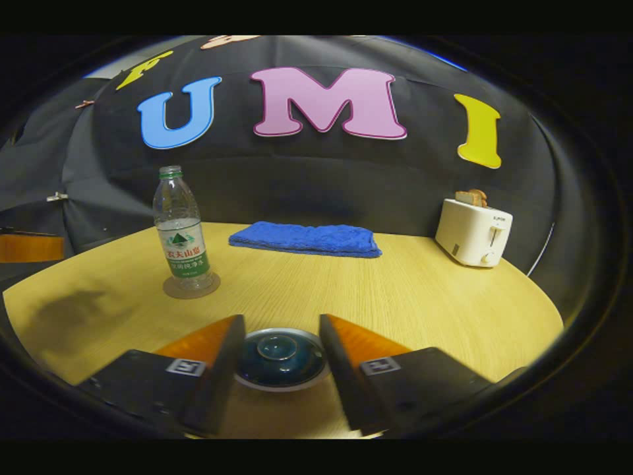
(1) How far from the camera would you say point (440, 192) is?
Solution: Roughly 46.8 cm.
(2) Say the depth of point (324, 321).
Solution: The camera is 13.5 cm from point (324, 321).
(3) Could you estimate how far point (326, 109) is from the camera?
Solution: Roughly 37.0 cm from the viewpoint.
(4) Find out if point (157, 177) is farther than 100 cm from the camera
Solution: No.
